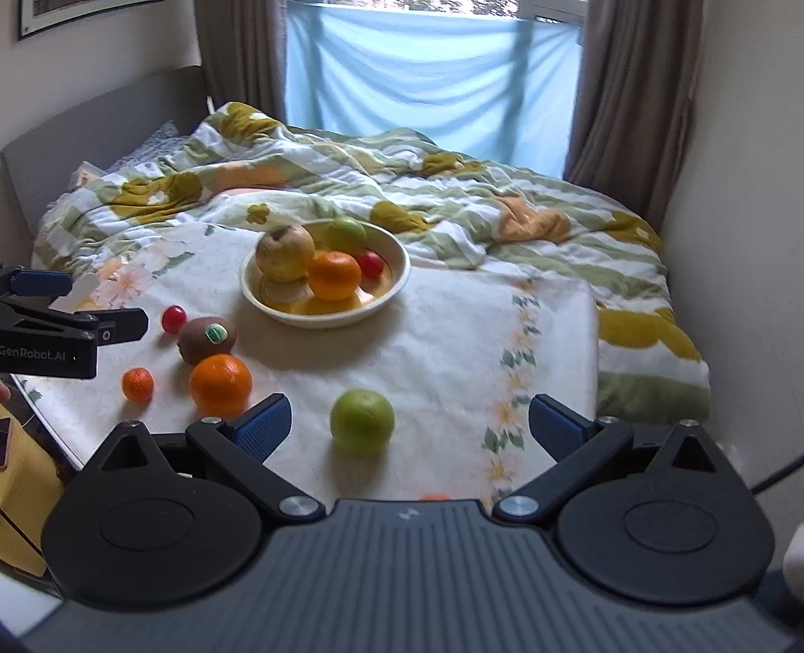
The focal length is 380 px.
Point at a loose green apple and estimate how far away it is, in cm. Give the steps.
Position in the image: (362, 421)
Opposite edges: (329, 422), (394, 422)
Span in the image = 394 − 329 = 65 px
Real span ≈ 4.9 cm
Depth = focal length × real span ÷ span in the image = 380 × 4.9 ÷ 65 = 28.6 cm
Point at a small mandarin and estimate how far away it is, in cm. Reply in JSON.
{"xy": [137, 384], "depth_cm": 28.0}
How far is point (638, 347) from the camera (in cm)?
50.4
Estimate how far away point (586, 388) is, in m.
0.325
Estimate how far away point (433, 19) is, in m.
1.174
